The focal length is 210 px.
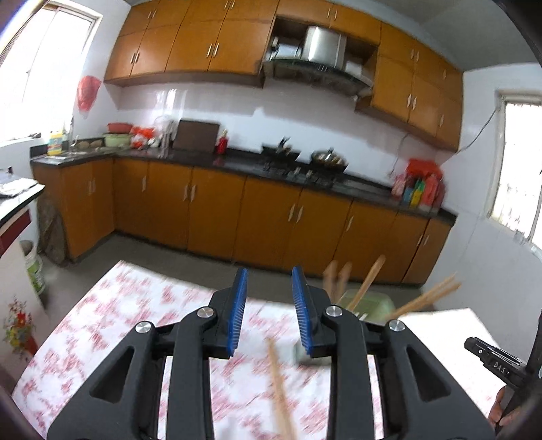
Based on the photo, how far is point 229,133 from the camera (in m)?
1.764

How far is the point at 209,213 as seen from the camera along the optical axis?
4.721 ft

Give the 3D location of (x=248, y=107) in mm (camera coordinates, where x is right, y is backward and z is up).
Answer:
(-198, -1686, 1011)

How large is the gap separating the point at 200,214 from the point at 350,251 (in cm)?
116.3

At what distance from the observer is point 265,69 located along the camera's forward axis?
4.532ft

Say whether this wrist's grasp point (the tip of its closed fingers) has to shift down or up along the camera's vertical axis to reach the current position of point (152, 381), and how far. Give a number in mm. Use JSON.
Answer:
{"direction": "down", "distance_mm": 22}

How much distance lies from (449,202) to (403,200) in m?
0.530

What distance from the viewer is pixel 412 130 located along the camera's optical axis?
1.506 metres

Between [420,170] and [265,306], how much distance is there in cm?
201.2

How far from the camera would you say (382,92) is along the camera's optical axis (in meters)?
1.267

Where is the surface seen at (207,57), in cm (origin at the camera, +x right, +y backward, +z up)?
(-49.2, -120.6, 126.2)

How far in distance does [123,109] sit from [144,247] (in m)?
1.573

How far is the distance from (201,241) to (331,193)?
3.303ft

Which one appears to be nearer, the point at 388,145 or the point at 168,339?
the point at 168,339

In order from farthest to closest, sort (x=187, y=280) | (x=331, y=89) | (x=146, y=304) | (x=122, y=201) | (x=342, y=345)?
(x=331, y=89) > (x=122, y=201) > (x=187, y=280) > (x=146, y=304) > (x=342, y=345)

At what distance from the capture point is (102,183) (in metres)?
1.214

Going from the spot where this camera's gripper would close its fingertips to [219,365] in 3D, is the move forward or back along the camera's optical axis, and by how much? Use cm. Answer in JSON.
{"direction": "forward", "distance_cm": 14.7}

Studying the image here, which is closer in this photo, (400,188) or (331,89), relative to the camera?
(331,89)

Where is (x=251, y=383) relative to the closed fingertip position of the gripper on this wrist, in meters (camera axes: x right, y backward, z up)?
(-0.029, -0.126, -0.226)

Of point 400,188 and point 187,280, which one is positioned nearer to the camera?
point 187,280

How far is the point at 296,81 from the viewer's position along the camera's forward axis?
156.1 cm

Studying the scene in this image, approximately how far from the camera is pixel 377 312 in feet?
0.985

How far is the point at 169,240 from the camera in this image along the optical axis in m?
1.531

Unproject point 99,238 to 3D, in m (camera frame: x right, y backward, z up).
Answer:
(-1.409, -1.296, -0.152)

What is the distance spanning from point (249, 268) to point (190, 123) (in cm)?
139.9

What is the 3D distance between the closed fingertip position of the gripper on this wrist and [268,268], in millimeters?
1523

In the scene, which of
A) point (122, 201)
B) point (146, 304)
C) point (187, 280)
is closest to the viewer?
point (146, 304)
